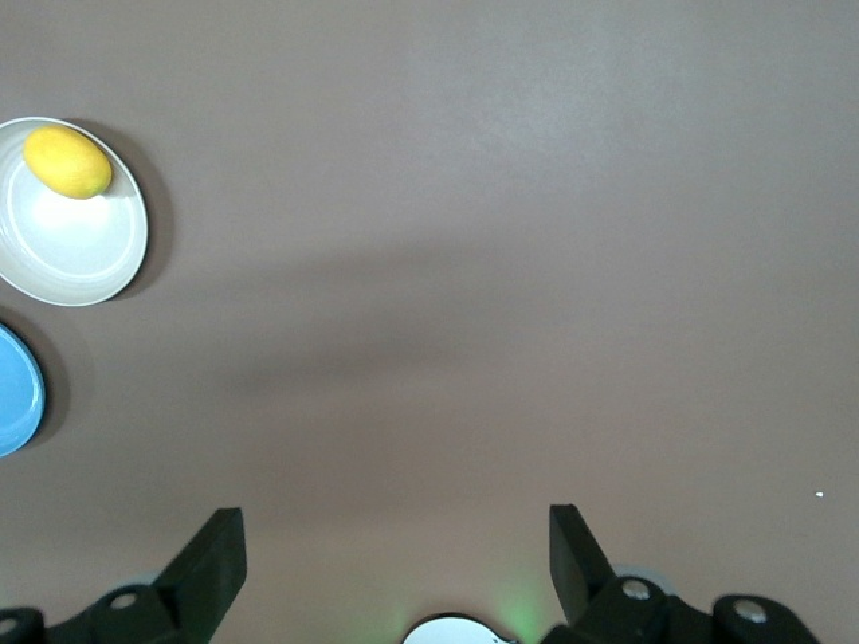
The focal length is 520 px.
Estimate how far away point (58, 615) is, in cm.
72.4
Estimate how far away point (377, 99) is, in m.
0.53
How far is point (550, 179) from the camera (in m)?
0.54
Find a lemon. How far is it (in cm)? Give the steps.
Pixel: (63, 160)
Endpoints: (44, 184), (89, 139)
Size in pixels = sqrt((89 - 44)**2 + (184 - 139)**2) = 64 px
Actual size ~ 6.1 cm
Depth = focal length * actual size / size in pixels = 520 * 6.1 / 64 = 49.6 cm
